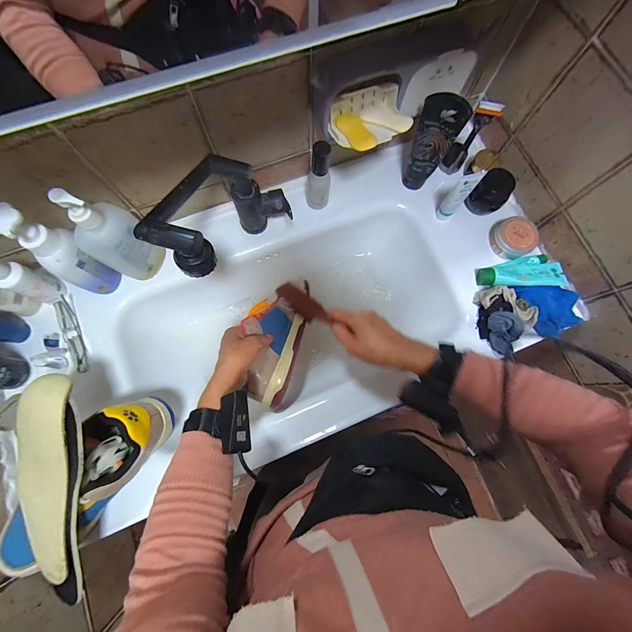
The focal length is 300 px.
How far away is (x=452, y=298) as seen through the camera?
58.7 centimetres

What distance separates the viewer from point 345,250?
691mm

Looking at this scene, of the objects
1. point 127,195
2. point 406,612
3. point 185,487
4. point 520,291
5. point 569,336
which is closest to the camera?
point 406,612

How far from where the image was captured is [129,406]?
1.424ft

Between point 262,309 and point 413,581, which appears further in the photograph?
point 262,309

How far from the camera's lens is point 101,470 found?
42.2 centimetres

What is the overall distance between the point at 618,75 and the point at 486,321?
1.213ft

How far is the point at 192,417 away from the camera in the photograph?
38.5 centimetres

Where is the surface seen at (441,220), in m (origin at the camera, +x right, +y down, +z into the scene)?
(0.250, -0.190, 0.602)

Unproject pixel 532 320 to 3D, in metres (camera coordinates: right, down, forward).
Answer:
(0.367, 0.008, 0.512)

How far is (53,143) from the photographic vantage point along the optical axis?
373 mm

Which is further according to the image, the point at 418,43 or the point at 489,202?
the point at 489,202

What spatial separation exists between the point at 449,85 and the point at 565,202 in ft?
0.922

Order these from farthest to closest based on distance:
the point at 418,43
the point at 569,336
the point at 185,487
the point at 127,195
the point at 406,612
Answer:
the point at 569,336 → the point at 127,195 → the point at 418,43 → the point at 185,487 → the point at 406,612

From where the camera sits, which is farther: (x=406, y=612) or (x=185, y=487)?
(x=185, y=487)

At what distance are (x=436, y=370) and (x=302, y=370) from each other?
297 millimetres

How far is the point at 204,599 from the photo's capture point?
27.5 cm

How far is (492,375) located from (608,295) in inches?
13.21

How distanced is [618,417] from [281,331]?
44.3 centimetres

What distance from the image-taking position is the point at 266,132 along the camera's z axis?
0.491 metres

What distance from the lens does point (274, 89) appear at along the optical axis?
41.9cm

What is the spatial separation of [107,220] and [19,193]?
0.346ft

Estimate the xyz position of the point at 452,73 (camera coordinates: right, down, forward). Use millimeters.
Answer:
(206, -366, 456)
